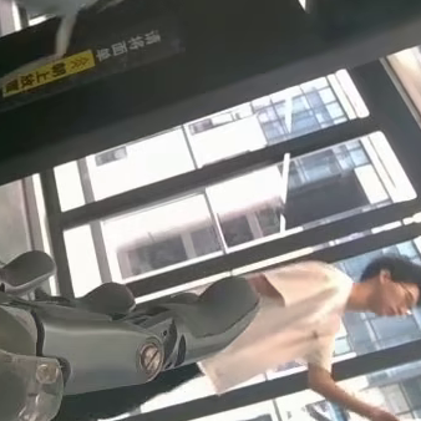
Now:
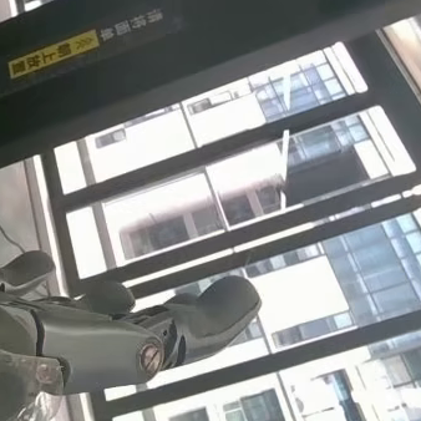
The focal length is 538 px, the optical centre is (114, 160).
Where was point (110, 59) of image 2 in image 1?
[108, 78]
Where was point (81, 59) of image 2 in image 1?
[77, 78]
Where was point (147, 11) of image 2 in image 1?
[145, 33]
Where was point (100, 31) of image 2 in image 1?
[96, 51]
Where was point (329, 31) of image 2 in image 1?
[332, 58]
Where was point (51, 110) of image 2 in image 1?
[44, 130]
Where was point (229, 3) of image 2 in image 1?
[229, 26]
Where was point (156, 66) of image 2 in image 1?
[153, 89]
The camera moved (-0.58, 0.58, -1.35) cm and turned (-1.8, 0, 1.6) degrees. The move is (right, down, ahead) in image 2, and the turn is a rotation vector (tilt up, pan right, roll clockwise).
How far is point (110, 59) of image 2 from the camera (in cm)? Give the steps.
Match in image 1: (108, 78)
Lens distortion: small
Without the rotation = (108, 78) rotated by (1.8, 0, -1.6) degrees = (105, 61)
Parallax in x = 105 - 110 = -5 px, too small to triangulate
Depth by eye ≈ 48.3 cm
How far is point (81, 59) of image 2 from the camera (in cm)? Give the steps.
Match in image 1: (77, 78)
Lens distortion: small
Without the rotation = (77, 78) rotated by (1.8, 0, -1.6) degrees = (74, 62)
Parallax in x = 74 - 81 = -7 px, too small to triangulate
Depth by eye ≈ 49.1 cm
